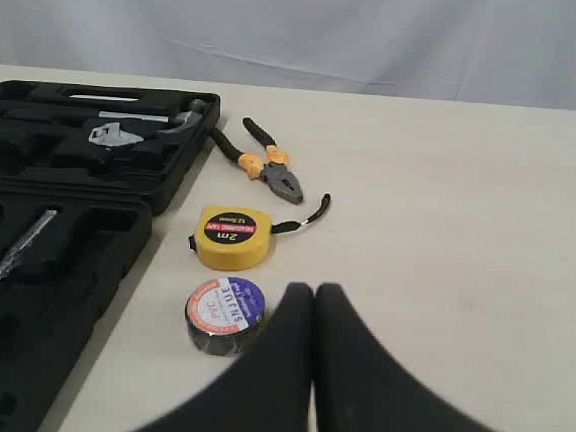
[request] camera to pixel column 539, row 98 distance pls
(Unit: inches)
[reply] Its depth is about 32.8 inches.
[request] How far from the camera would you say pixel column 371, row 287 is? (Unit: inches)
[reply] Roughly 14.6 inches from the viewpoint.
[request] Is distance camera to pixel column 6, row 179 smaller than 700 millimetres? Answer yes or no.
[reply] yes
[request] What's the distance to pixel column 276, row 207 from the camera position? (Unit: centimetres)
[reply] I'd say 45.0 centimetres.
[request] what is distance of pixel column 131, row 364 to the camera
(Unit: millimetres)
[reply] 318 millimetres or so.
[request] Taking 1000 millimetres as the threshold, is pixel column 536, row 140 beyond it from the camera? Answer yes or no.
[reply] no
